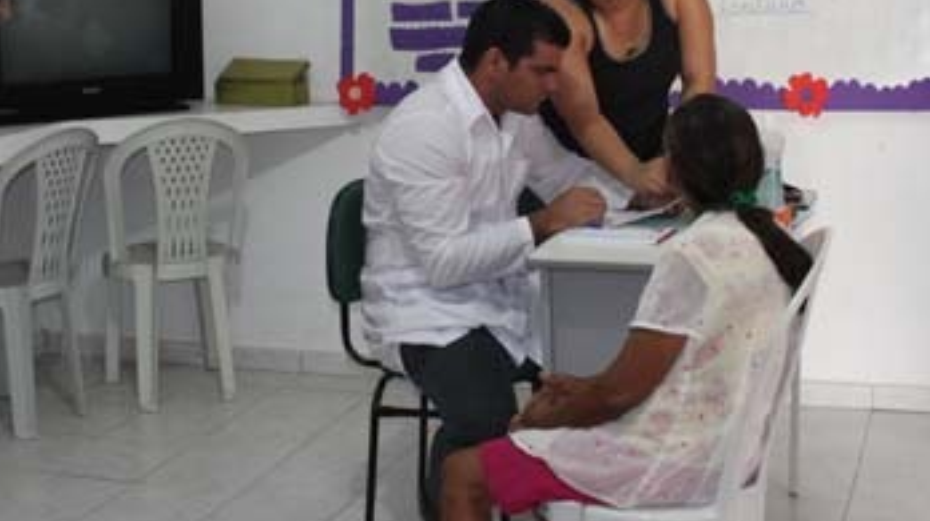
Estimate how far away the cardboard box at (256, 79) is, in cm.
503.5
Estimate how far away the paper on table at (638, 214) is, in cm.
351.4
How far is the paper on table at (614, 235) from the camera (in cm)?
327.5
